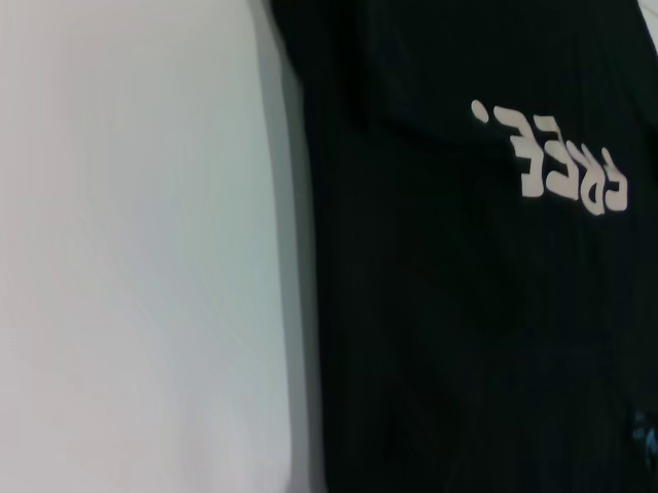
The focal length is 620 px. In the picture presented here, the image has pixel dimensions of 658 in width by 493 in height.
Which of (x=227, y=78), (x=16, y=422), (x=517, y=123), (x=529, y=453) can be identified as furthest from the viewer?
(x=517, y=123)

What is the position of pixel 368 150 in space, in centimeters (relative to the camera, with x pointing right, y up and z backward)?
(1.9, 4.0, -25.2)

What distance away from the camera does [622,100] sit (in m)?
0.489

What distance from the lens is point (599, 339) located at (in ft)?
1.130

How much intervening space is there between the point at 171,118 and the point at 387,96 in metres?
0.099

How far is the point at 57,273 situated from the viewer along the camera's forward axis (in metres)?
0.161

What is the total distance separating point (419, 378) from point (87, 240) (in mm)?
130

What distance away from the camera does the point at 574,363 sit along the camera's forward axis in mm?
318

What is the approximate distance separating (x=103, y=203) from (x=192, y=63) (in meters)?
0.065

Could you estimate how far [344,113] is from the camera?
0.813 feet

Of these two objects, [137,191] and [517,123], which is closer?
[137,191]

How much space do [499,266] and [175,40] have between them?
0.173 metres

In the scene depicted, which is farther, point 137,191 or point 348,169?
point 348,169

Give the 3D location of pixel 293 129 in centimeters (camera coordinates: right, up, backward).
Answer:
(-1.1, 4.6, -23.6)

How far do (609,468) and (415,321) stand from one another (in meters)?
0.152

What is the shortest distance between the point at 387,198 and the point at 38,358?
0.477ft

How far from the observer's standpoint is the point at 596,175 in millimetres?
406

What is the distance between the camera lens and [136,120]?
19.1cm

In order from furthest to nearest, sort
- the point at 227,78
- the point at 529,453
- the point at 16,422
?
the point at 529,453
the point at 227,78
the point at 16,422

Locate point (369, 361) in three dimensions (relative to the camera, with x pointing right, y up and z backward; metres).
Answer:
(0.017, -0.039, -0.221)

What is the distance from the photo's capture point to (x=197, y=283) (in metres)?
0.188

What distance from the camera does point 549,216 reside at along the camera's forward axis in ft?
1.141

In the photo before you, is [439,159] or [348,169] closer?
[348,169]
